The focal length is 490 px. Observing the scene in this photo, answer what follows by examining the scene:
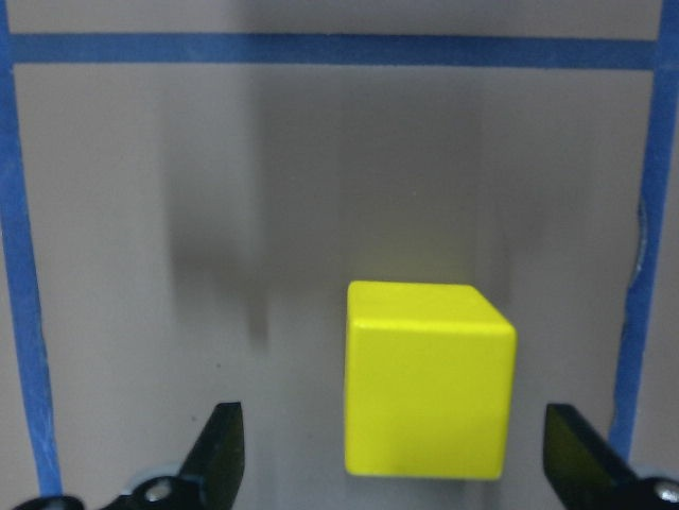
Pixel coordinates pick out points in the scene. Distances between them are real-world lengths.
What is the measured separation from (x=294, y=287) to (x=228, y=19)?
0.322 feet

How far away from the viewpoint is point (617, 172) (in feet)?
0.588

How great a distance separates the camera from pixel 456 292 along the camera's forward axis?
176 millimetres

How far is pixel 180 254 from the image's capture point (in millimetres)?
188

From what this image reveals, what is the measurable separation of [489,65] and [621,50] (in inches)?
1.80

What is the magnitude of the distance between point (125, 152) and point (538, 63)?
0.151 m

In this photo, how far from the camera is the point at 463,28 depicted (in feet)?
0.560

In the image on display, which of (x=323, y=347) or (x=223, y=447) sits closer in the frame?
(x=223, y=447)

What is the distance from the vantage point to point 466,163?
0.589 feet

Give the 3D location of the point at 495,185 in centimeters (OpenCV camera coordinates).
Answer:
(5.7, -2.6, 18.1)

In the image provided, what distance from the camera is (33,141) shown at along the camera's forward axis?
0.179 metres

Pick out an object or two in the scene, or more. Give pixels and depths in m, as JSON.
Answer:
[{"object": "yellow block", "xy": [429, 383], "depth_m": 0.143}]

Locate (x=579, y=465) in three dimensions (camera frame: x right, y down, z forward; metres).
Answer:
(0.059, 0.052, 0.122)

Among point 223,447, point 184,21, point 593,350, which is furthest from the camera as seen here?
point 593,350

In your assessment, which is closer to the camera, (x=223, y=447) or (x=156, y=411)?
(x=223, y=447)

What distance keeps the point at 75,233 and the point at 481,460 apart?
163 millimetres

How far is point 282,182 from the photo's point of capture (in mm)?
182

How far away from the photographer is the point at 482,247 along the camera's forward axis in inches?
7.31
